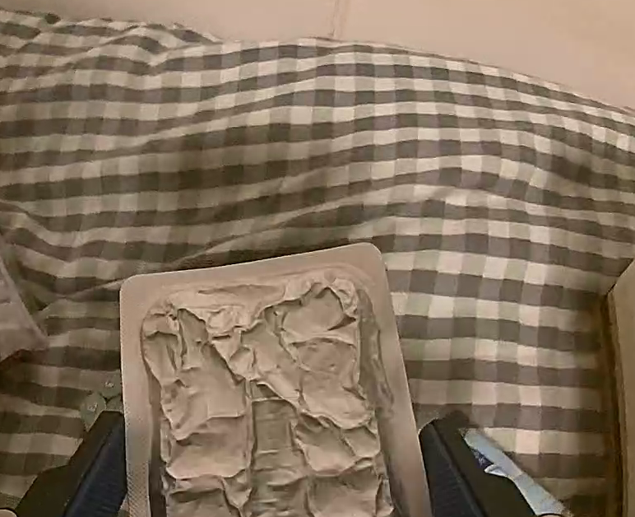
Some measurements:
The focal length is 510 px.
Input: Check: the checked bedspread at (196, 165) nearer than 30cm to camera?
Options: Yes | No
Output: Yes
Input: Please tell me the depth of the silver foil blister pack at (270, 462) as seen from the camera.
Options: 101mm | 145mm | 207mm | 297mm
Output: 101mm
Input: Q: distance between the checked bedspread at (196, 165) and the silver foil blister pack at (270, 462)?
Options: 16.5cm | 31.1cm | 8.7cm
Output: 16.5cm
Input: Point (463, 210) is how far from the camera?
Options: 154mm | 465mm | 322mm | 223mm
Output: 223mm
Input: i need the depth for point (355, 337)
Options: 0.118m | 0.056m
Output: 0.118m
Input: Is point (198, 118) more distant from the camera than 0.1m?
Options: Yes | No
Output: Yes
